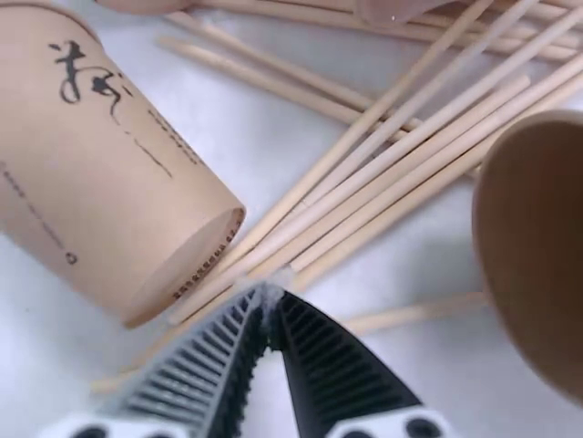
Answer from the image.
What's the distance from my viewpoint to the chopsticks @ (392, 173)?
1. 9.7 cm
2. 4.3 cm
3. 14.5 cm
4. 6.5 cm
3. 14.5 cm

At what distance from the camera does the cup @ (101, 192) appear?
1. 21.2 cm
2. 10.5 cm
2. 10.5 cm

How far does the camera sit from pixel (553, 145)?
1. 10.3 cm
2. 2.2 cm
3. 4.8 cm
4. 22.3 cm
1. 10.3 cm

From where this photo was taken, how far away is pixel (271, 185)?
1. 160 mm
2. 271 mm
1. 160 mm

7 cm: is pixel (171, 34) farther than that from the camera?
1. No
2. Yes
2. Yes

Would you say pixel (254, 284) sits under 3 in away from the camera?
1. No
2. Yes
1. No

